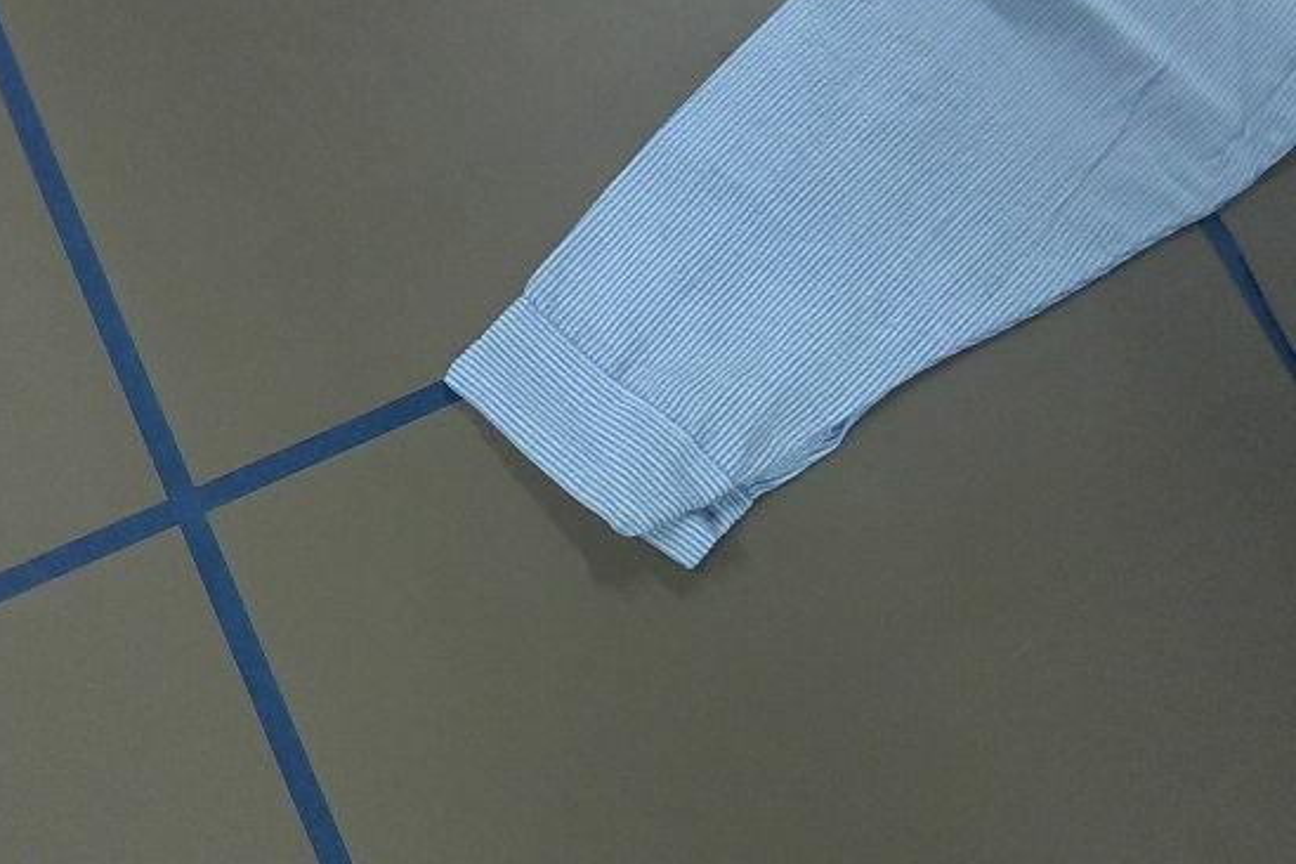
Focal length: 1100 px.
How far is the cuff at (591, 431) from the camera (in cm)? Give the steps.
True span ≈ 11.2 cm
Endpoints: (482, 338), (717, 539)
Span in pixels = √((717 − 482)² + (539 − 338)²) = 309 px
Distance = focal length × true span ÷ span in pixels = 1100 × 11.2 ÷ 309 = 39.9 cm
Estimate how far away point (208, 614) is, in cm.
38.6
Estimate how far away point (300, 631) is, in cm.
38.6
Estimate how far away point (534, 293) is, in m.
0.41
